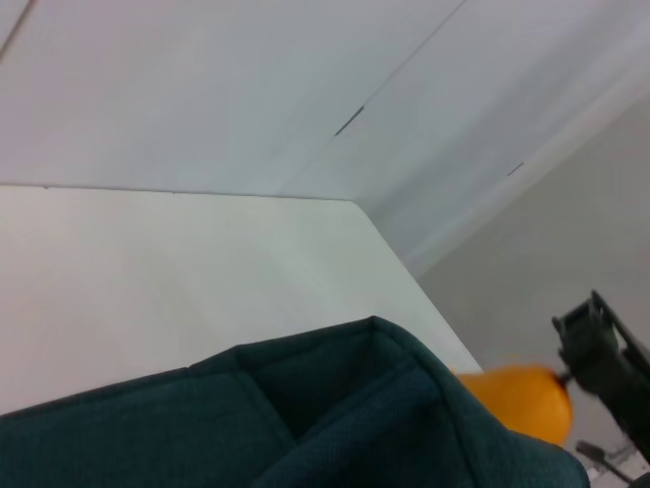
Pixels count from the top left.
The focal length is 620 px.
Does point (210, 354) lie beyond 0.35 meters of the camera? yes
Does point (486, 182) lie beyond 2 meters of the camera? no
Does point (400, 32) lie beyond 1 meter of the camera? no
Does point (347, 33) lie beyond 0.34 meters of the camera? yes
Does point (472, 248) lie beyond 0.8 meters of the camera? yes
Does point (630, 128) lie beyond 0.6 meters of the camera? yes
